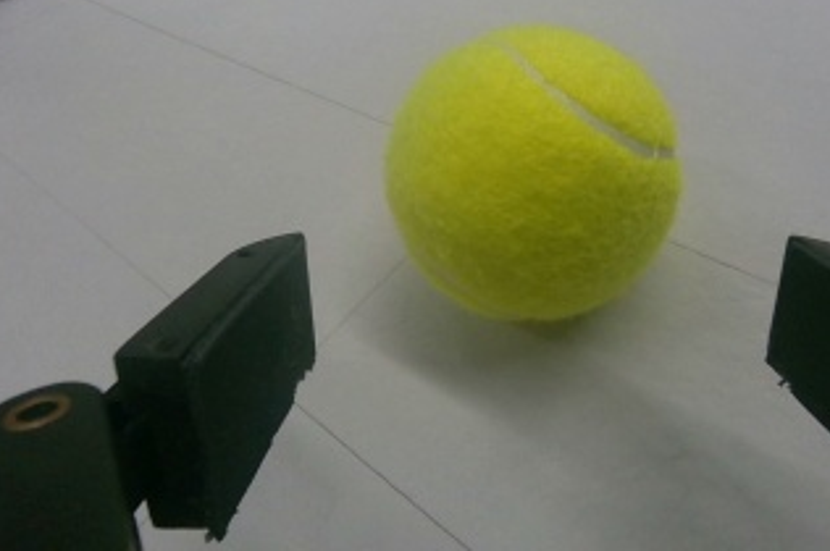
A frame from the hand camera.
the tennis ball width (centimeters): 6
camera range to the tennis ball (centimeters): 10
